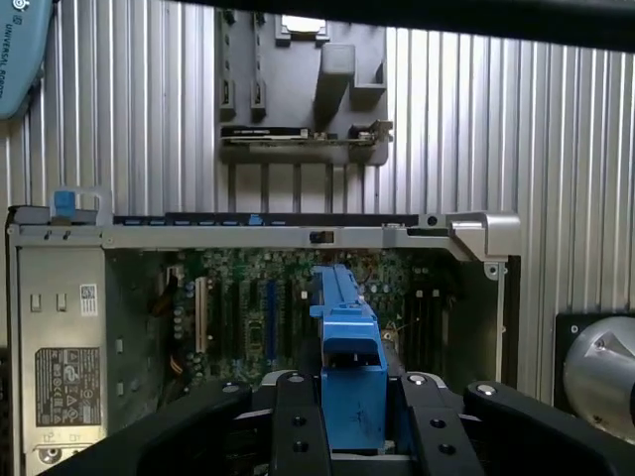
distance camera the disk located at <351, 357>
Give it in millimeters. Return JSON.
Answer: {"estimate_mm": 121}
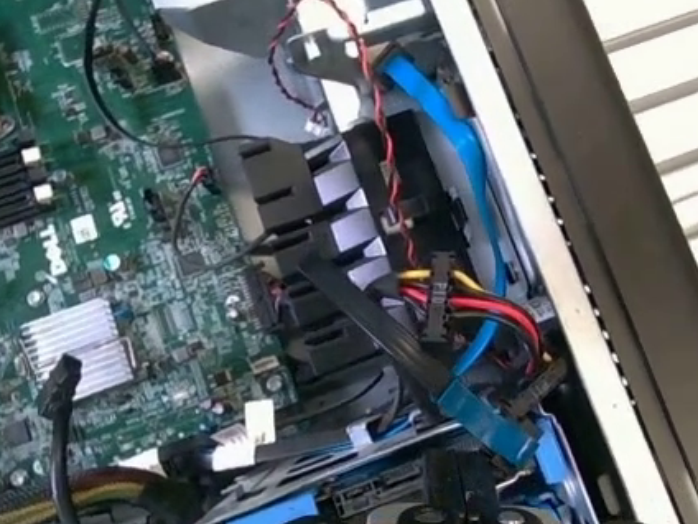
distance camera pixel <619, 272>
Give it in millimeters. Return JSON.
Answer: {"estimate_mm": 179}
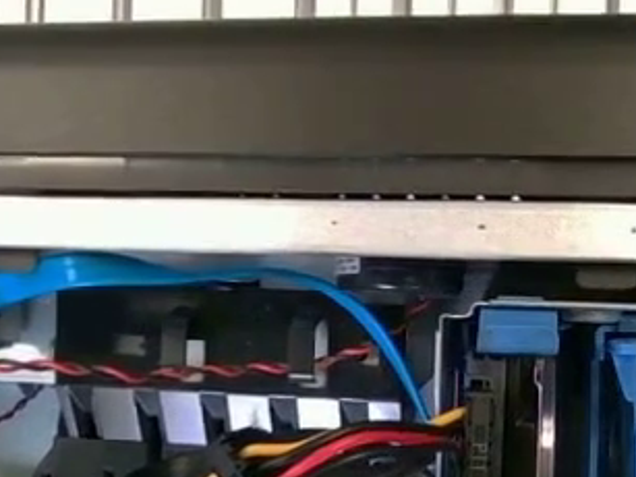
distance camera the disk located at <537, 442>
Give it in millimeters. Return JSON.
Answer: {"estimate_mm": 166}
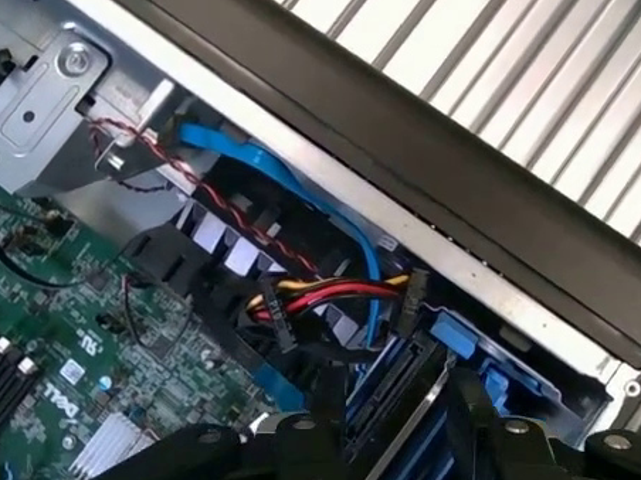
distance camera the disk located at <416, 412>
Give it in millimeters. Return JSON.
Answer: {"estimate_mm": 201}
